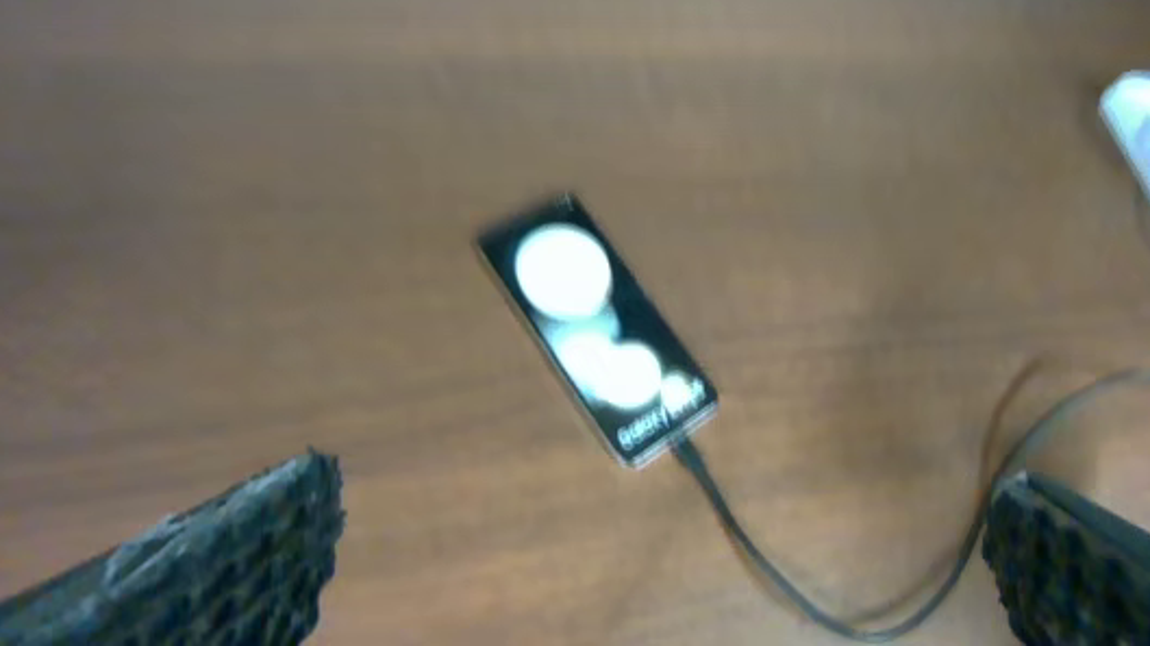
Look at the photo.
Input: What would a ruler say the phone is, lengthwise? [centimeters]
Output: roughly 16.6 centimeters
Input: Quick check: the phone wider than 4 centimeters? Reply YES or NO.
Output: YES
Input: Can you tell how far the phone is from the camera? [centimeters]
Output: roughly 41.0 centimeters
